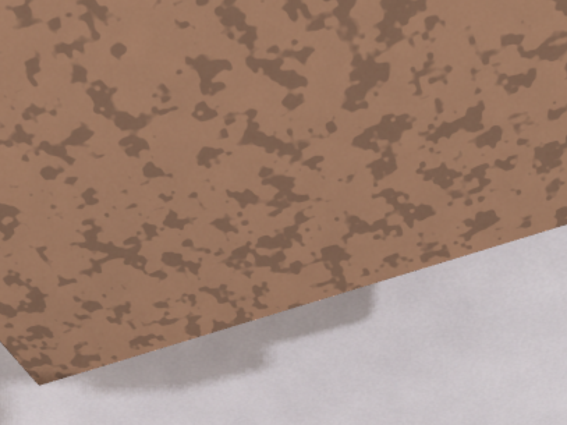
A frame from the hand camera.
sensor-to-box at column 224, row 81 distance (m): 0.091
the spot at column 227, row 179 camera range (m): 0.099
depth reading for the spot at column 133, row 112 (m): 0.093
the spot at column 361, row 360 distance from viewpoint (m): 0.175
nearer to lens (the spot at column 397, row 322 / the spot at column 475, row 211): spot at column 475, row 211
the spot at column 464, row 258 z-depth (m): 0.158
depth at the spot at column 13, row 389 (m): 0.176
